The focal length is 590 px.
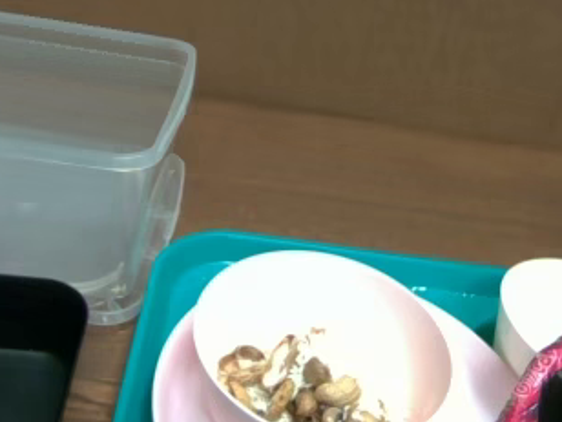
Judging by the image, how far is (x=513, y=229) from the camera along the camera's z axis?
48.8 cm

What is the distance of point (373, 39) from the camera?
0.584 meters

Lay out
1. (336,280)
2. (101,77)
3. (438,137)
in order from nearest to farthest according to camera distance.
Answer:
(336,280) → (101,77) → (438,137)

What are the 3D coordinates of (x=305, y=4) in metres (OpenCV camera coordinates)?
(0.024, -0.199, 0.565)

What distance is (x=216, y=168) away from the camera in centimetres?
48.5

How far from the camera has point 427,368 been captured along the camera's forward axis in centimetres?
29.2

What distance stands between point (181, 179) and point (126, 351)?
0.163 metres

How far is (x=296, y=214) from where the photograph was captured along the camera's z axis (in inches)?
17.63

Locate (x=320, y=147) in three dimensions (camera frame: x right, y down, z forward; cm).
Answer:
(3.6, -6.0, 55.2)

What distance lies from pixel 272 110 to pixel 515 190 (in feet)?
0.800

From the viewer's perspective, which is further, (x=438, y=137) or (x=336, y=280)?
(x=438, y=137)

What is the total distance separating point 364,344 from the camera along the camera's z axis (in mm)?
322

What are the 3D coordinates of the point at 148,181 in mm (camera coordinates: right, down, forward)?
(-64, -14, 284)

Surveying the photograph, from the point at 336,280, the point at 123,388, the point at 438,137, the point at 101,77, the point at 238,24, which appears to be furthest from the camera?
the point at 438,137

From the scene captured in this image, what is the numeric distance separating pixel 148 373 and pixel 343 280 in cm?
11.0

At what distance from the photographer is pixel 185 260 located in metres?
0.366

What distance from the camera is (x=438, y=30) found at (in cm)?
58.2

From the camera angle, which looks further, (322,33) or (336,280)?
(322,33)

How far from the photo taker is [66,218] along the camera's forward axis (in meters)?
0.310

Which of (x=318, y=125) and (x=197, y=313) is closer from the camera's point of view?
(x=197, y=313)

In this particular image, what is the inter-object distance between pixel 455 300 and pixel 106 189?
0.783 feet

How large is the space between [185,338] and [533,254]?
29.3cm
